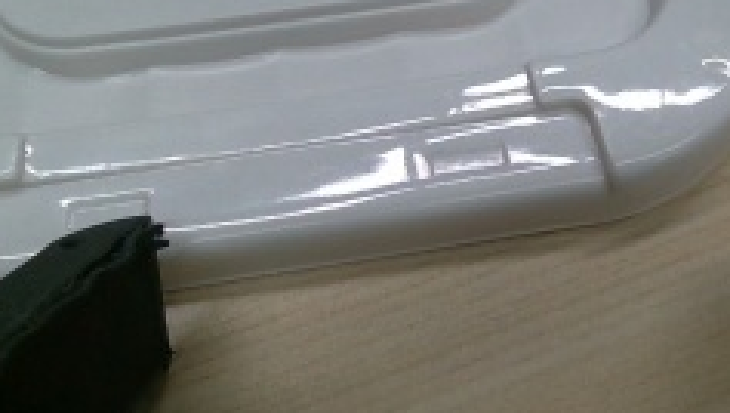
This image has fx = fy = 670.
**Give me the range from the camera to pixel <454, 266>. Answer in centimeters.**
Approx. 10 cm

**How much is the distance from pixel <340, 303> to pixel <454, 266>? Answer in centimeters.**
Approx. 2 cm

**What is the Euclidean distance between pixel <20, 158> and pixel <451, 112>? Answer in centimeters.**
Approx. 7 cm

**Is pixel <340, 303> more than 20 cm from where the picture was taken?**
No

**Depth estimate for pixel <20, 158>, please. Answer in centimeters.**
Approx. 11 cm

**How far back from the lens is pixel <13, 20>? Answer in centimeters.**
Approx. 12 cm

